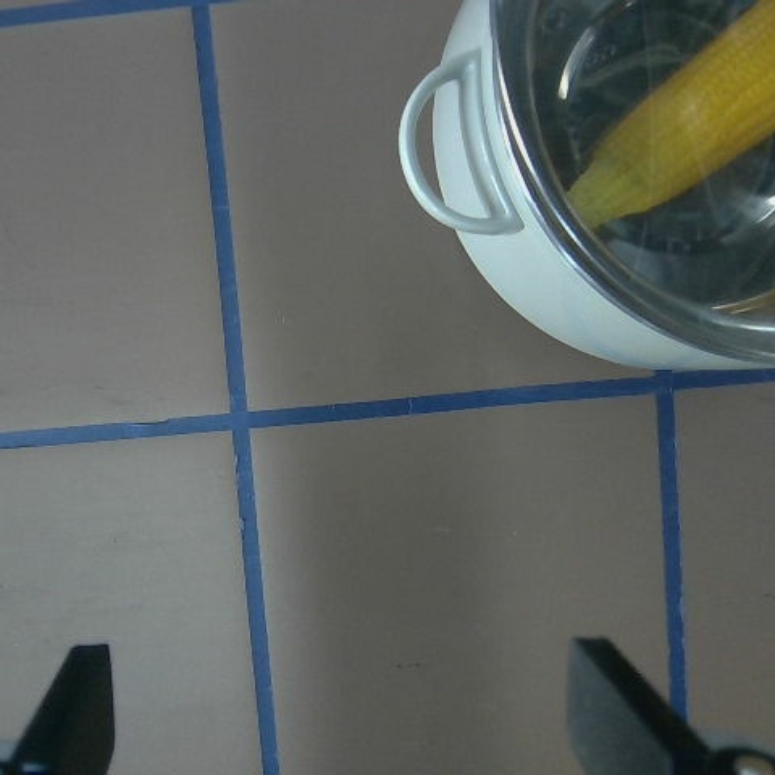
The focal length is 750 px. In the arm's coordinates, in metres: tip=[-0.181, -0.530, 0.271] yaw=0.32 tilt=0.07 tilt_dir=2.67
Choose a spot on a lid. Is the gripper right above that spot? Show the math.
Lid: pixel (696, 265)
Going straight down, the gripper lands at: (320, 462)
Offset right in the image ≈ 0.186 m
Offset up in the image ≈ 0.104 m
Image right, in the arm's axes = (cos(yaw), sin(yaw)) = (cos(0.32), sin(0.32)) = (0.949, 0.315)
Image up, in the arm's axes = (-sin(yaw), cos(yaw)) = (-0.315, 0.949)
Move = offset right · image right + offset up · image up = 0.186 · (0.949, 0.315) + 0.104 · (-0.315, 0.949) = (0.144, 0.157) m
Target = tip + move = (-0.181, -0.530) + (0.144, 0.157) = (-0.037, -0.373) m
Distance to move = √(0.144² + 0.157²) = 0.213 m
Lined up (within 0.02 m)? 0.213 ≥ 0.02, so no
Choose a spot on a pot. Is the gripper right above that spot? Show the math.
Pot: pixel (573, 57)
Going straight down, the gripper lands at: (320, 462)
Offset right in the image ≈ 0.126 m
Offset up in the image ≈ 0.207 m
Image right, in the arm's axes = (cos(yaw), sin(yaw)) = (cos(0.32), sin(0.32)) = (0.949, 0.315)
Image up, in the arm's axes = (-sin(yaw), cos(yaw)) = (-0.315, 0.949)
Move = offset right · image right + offset up · image up = 0.126 · (0.949, 0.315) + 0.207 · (-0.315, 0.949) = (0.054, 0.236) m
Target = tip + move = (-0.181, -0.530) + (0.054, 0.236) = (-0.127, -0.294) m
Distance to move = √(0.054² + 0.236²) = 0.242 m
Lined up (within 0.02 m)? 0.242 ≥ 0.02, so no
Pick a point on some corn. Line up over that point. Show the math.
Corn: pixel (720, 104)
Going straight down, the gripper lands at: (320, 462)
Offset right in the image ≈ 0.176 m
Offset up in the image ≈ 0.170 m
Image right, in the arm's axes = (cos(yaw), sin(yaw)) = (cos(0.32), sin(0.32)) = (0.949, 0.315)
Image up, in the arm's axes = (-sin(yaw), cos(yaw)) = (-0.315, 0.949)
Move = offset right · image right + offset up · image up = 0.176 · (0.949, 0.315) + 0.170 · (-0.315, 0.949) = (0.113, 0.217) m
Target = tip + move = (-0.181, -0.530) + (0.113, 0.217) = (-0.068, -0.313) m
Distance to move = √(0.113² + 0.217²) = 0.245 m
Lined up before the move (within 0.02 m)? 0.245 ≥ 0.02, so no
